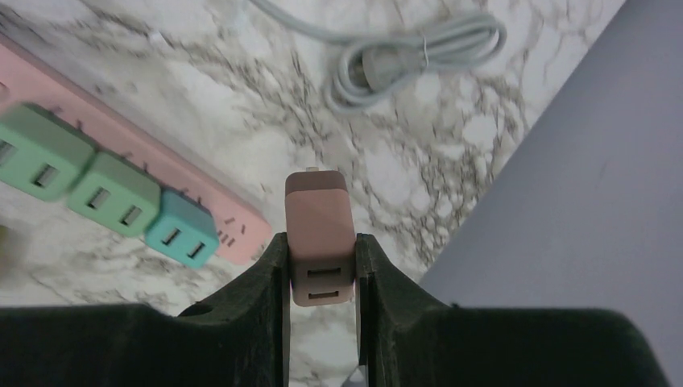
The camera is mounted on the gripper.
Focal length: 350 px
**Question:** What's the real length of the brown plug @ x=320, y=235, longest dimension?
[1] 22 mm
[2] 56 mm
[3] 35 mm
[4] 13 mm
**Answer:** [2]

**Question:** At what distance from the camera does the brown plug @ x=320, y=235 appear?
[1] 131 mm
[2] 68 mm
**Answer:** [1]

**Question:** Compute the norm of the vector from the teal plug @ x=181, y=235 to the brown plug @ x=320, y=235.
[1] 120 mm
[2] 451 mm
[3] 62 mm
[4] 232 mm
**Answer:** [1]

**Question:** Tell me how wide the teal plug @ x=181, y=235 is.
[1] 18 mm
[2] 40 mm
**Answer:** [2]

